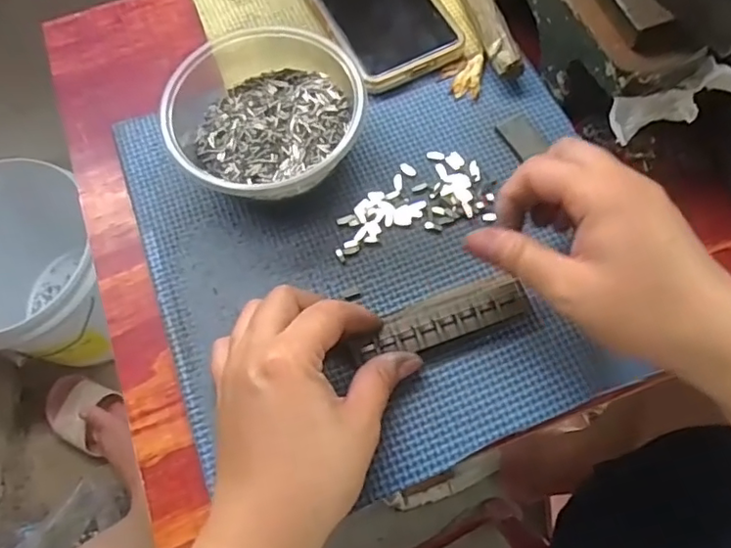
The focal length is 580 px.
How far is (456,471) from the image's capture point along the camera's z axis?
3.368 feet

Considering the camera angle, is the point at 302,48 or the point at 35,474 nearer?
the point at 302,48

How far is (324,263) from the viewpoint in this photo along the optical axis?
33.8 centimetres

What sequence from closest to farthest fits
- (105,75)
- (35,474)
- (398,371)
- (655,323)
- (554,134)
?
(655,323) → (398,371) → (554,134) → (105,75) → (35,474)

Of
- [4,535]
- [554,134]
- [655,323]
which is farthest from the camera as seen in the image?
[4,535]

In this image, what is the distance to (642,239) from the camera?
0.767 ft

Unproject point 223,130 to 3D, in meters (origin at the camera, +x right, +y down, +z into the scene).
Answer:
(-0.087, -0.088, 0.356)

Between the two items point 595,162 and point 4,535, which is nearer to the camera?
point 595,162

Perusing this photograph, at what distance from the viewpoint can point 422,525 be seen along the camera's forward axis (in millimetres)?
991

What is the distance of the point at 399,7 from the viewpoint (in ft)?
1.31

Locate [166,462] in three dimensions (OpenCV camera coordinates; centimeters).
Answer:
(-10.5, 10.0, 30.7)

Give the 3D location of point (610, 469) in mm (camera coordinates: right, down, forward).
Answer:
(232, 185, 549)

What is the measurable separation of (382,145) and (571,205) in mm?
147

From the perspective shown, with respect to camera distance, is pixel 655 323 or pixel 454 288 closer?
pixel 655 323

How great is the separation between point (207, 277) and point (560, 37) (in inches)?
9.95

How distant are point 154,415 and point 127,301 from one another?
7.1 centimetres

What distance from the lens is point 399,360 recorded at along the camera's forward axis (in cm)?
29.5

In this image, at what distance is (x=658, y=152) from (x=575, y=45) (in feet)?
0.26

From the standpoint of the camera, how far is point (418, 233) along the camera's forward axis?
342 millimetres

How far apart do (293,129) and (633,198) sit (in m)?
0.20

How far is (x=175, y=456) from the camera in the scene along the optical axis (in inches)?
12.16

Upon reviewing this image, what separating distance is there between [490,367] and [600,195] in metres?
0.11

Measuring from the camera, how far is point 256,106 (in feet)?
1.18
